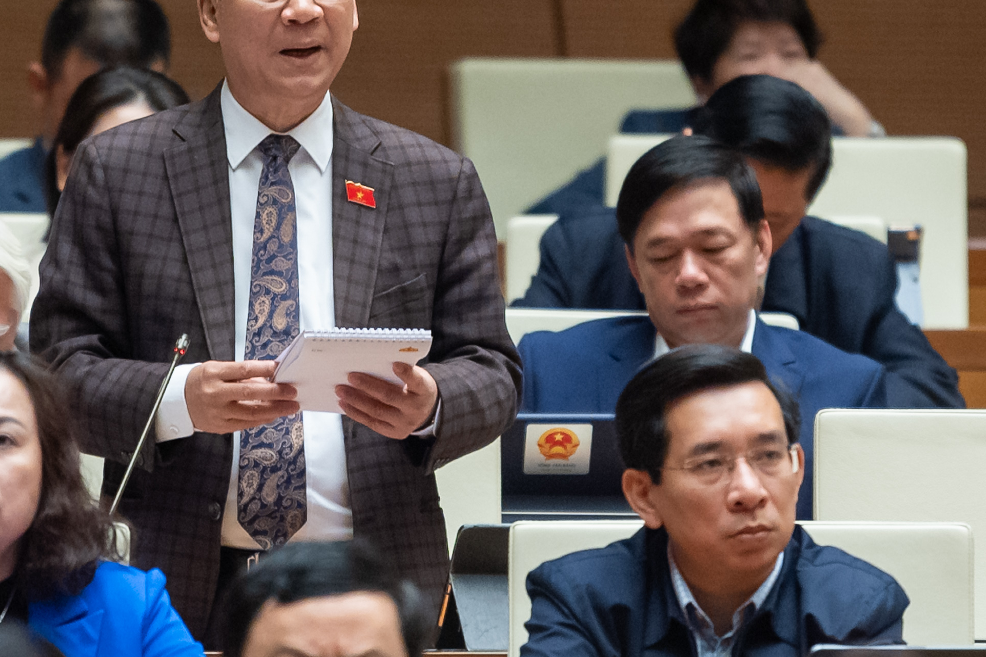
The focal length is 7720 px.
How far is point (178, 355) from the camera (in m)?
8.057
